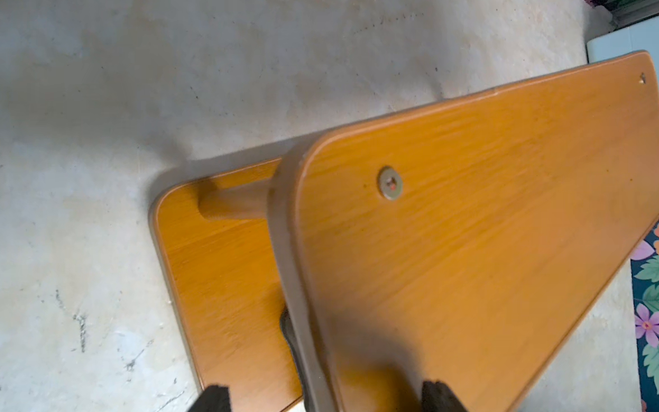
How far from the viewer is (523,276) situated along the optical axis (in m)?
0.130

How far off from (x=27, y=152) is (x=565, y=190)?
23.5 cm

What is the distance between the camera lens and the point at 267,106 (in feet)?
0.788

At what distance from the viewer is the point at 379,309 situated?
3.52 inches

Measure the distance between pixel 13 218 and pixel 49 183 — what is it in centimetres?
1.9

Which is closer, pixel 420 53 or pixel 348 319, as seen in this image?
pixel 348 319

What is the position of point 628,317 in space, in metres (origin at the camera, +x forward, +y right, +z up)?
(0.621, 0.492, -0.171)

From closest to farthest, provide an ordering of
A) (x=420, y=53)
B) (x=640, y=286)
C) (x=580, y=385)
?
(x=420, y=53), (x=580, y=385), (x=640, y=286)

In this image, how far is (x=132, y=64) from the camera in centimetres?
19.6

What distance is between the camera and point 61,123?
0.579ft

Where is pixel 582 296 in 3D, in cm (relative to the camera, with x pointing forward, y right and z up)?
(15.8, 10.6, -3.5)

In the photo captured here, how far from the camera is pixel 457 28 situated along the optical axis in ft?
1.222

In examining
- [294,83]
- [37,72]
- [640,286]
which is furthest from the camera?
[640,286]

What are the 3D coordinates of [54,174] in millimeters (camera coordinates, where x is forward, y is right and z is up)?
(174, -127, 14)

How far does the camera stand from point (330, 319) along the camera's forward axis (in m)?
0.081

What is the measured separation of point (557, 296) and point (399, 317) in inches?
3.48

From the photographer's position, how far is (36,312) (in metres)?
0.169

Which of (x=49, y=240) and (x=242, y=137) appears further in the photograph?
(x=242, y=137)

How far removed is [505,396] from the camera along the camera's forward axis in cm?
11.7

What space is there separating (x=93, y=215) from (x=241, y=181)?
74mm

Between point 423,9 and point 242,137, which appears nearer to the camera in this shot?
point 242,137

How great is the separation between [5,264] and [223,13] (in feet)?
0.542

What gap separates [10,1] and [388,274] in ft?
0.666
